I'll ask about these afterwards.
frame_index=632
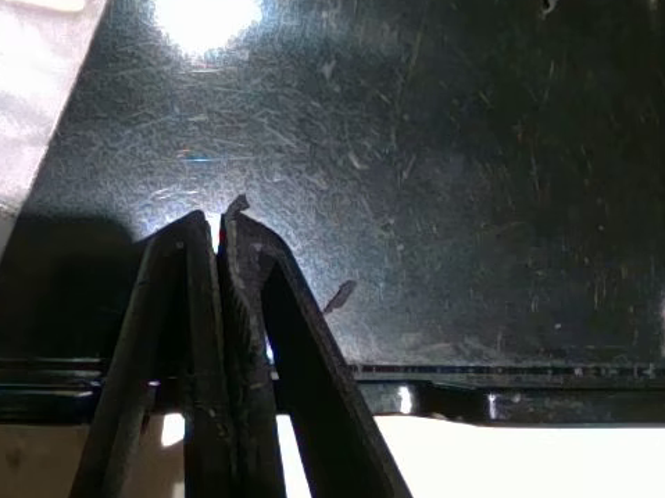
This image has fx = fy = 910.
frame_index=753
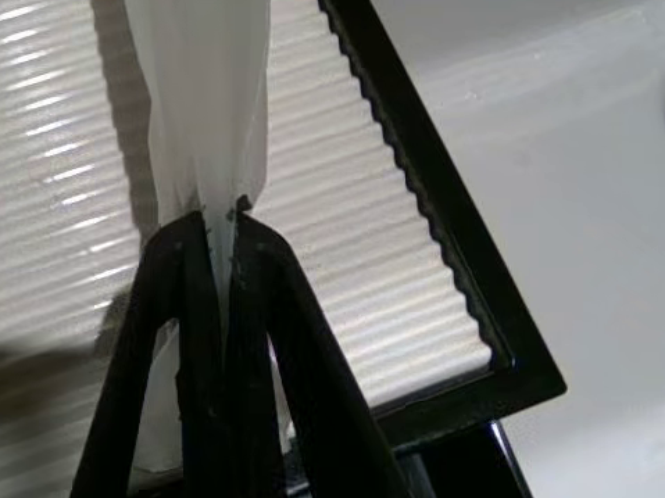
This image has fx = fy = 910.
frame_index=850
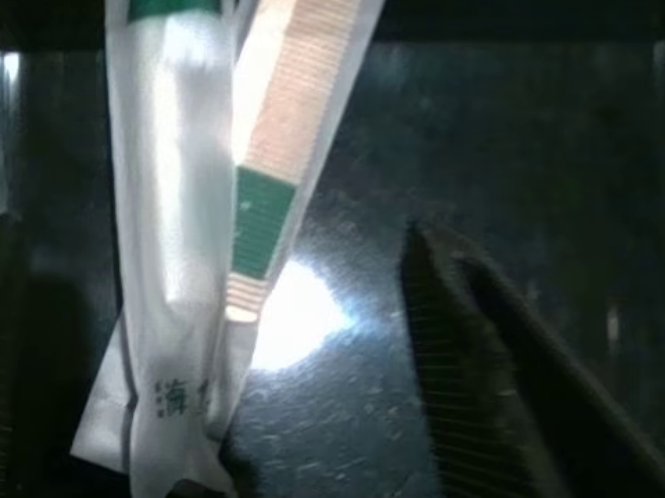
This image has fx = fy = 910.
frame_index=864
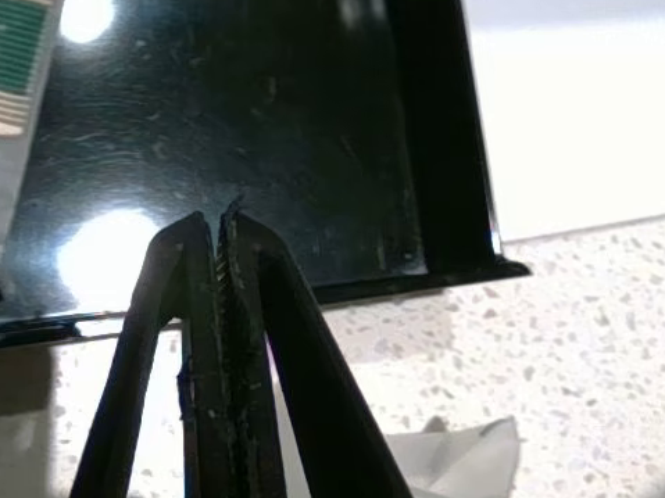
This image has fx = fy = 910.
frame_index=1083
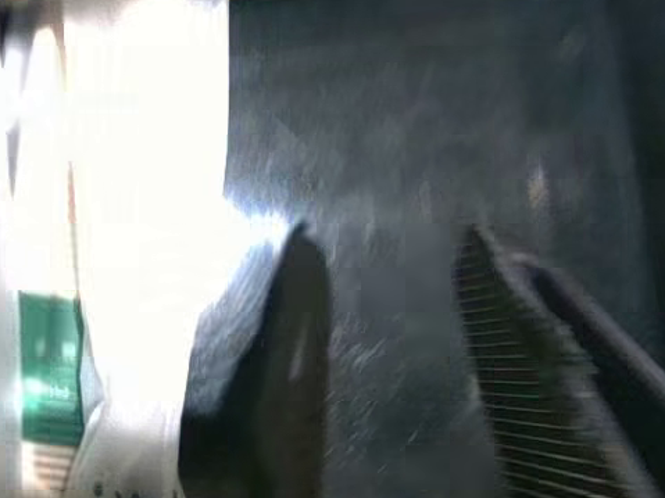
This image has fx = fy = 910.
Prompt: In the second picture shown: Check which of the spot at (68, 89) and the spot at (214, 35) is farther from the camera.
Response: the spot at (68, 89)

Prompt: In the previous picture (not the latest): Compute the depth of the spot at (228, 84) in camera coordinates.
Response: 28.3 centimeters

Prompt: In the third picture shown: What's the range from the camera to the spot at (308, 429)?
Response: 25.6 centimeters

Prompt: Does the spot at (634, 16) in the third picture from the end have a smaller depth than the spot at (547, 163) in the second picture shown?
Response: yes

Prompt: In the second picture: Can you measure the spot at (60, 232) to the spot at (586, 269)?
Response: 28.5 centimeters

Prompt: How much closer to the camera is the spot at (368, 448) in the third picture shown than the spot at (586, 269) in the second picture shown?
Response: 14.5 centimeters

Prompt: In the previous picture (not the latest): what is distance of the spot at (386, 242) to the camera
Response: 29.2 centimeters

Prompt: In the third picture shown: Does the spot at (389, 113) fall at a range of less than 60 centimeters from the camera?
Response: yes

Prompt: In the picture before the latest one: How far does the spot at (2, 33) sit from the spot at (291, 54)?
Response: 9.0 centimeters

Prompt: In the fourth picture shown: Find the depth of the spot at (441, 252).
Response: 28.7 centimeters

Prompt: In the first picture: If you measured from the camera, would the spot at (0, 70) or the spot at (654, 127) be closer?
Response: the spot at (0, 70)

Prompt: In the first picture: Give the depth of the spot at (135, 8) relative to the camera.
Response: 14.6 centimeters

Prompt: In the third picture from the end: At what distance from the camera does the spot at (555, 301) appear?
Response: 27.3 centimeters

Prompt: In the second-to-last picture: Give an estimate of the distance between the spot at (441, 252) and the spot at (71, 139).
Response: 11.8 centimeters

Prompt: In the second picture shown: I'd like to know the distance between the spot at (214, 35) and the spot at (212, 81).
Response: 0.8 centimeters

